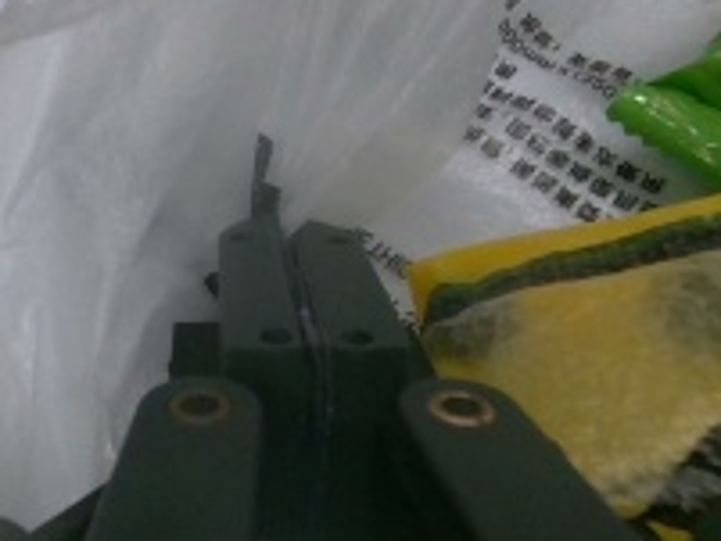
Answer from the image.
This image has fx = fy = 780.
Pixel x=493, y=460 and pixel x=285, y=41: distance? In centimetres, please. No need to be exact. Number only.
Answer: 9
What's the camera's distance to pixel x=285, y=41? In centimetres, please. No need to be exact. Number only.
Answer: 14
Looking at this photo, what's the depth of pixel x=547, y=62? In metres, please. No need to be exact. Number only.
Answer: 0.14
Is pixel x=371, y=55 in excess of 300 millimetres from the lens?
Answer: No.
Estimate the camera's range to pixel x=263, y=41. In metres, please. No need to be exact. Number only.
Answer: 0.14
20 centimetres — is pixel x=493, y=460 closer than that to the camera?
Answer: Yes.
